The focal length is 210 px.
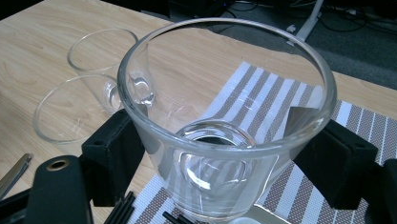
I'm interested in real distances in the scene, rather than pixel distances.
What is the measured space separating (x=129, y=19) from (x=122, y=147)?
410 millimetres

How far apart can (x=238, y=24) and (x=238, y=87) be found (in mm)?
32

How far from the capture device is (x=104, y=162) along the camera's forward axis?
2.49 inches

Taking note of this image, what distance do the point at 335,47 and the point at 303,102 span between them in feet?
5.052

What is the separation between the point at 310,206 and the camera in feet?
0.617

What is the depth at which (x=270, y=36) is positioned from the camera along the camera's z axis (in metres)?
0.088

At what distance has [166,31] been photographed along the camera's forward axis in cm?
8.6

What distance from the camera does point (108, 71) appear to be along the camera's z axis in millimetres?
195

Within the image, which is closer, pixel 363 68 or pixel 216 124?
pixel 216 124

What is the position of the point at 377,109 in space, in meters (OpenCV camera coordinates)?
(0.216, -0.002, 0.248)

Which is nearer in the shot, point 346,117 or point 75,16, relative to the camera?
point 346,117

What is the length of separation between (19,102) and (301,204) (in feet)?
1.231

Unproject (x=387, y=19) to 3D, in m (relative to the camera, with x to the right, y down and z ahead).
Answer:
(1.334, -0.656, 1.459)

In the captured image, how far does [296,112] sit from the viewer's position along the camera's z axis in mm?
83

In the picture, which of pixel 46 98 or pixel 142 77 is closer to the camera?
pixel 142 77

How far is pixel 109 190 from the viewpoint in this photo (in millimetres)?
67

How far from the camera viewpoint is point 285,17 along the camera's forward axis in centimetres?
154.6

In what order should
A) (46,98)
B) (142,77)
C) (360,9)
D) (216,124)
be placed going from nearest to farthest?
(142,77) < (216,124) < (46,98) < (360,9)

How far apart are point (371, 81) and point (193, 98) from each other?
1.378m

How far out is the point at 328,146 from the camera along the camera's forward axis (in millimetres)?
70

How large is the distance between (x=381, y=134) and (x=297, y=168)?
0.357 feet

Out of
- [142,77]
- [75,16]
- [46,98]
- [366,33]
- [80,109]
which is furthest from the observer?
[366,33]

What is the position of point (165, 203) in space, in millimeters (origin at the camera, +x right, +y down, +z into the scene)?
(-31, 87, 197)
